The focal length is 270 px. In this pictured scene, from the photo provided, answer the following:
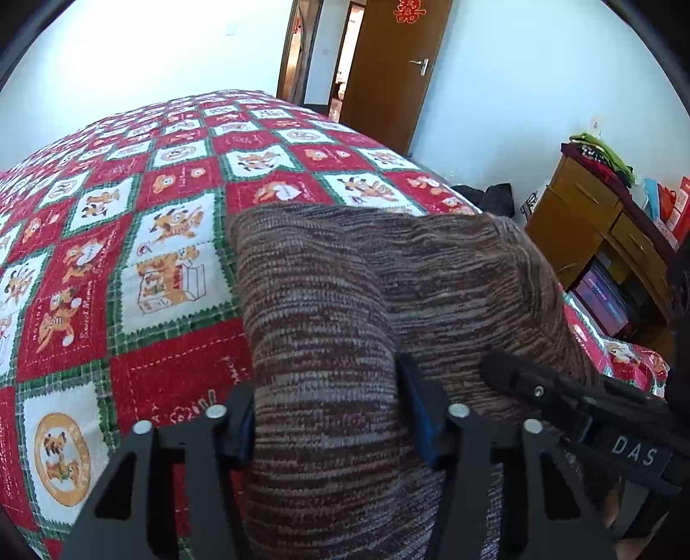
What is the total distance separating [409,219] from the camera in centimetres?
15.3

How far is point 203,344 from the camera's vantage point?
0.12 metres

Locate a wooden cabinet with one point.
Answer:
(604,241)

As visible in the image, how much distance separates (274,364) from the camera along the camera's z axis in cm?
8.0

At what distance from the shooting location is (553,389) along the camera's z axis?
79 mm

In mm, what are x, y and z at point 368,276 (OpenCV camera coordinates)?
(14, -7, 116)

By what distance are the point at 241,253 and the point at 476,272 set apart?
124 mm

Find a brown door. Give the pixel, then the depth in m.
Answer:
(388, 73), 1.586 m

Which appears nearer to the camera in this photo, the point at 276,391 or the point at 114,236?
the point at 276,391

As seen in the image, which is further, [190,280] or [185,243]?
[185,243]

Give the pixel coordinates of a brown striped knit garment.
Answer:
(388, 302)

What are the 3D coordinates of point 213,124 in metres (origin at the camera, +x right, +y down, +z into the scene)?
(-0.233, -0.317, 0.380)

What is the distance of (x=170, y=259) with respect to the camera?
154 mm

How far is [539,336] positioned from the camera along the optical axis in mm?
110

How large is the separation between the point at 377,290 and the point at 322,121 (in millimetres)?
523

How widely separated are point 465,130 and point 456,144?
0.446 feet

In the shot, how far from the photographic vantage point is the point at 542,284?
120 mm

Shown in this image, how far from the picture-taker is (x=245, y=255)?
0.11 m

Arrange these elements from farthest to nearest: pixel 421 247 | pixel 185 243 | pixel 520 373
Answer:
pixel 185 243
pixel 421 247
pixel 520 373

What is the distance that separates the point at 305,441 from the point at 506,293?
12.7 cm
